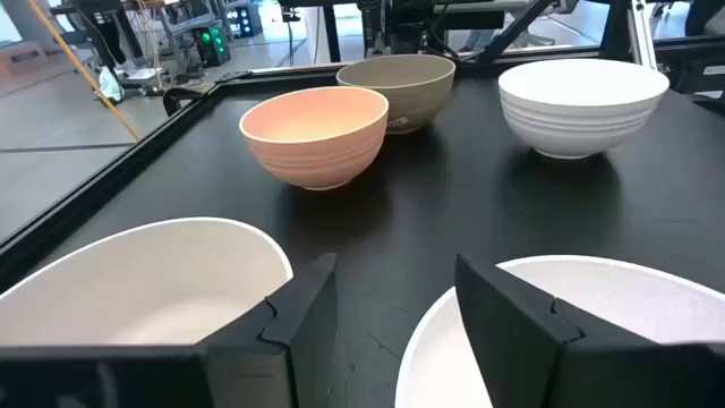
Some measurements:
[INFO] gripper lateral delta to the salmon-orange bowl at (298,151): Left: 2.7 inches.
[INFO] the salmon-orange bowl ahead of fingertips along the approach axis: 8.5 inches.
